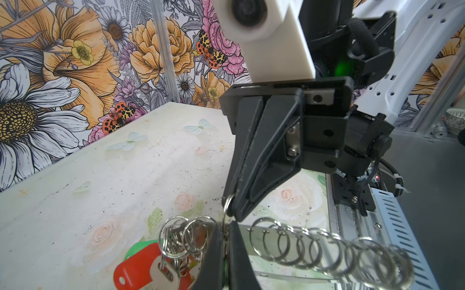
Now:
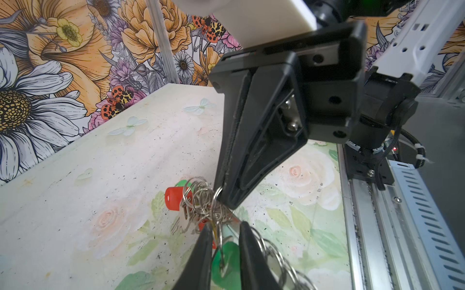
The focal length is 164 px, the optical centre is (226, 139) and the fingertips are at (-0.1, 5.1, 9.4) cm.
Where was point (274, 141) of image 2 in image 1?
[273, 165]
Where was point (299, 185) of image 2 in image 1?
[290, 208]
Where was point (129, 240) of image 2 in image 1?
[124, 256]
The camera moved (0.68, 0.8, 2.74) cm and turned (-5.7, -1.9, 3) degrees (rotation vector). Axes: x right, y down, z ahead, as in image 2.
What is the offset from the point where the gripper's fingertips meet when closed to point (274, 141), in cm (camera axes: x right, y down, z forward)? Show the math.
Same point in image 1: (273, 165)
Lens distortion: small, but non-square pixels can throw off triangulation
Estimated depth ~ 12.4 cm
Right of the camera = (x - centre x) * depth / focal length = (274 - 226) * 12.4 / 164 = 3.6 cm
Down from the camera = (y - centre y) * depth / focal length = (141 - 139) * 12.4 / 164 = 0.2 cm
From the fingertips = (right, down, depth) - fingertips = (3.6, 0.2, 12.4) - (-0.1, 5.1, 9.4) = (3.7, -4.9, 3.0) cm
Would closing now pinch that exact spot? no
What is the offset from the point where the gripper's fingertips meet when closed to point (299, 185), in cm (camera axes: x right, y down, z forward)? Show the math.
Same point in image 1: (290, 208)
Lens distortion: small
With the camera's turn undone = (290, 208) rotated by (5.7, 1.9, -3) degrees = (297, 187)
Disparity in x = 297 - 299 = -2 px, too small to triangulate
Estimated depth ~ 31.3 cm
Right of the camera ~ 14.1 cm
Down from the camera ~ 8.4 cm
From the fingertips = (right, down, depth) - fingertips = (14.1, 8.4, 31.3) - (-0.1, 5.1, 9.4) = (14.2, 3.3, 21.9) cm
Would closing now pinch that exact spot? no
